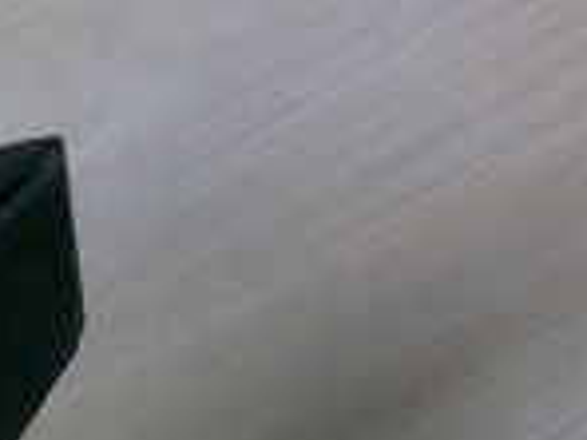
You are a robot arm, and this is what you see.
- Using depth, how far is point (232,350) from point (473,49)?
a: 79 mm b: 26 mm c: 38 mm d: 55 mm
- a
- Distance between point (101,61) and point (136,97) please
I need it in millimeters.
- 11 mm
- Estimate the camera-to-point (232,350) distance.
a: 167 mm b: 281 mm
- a
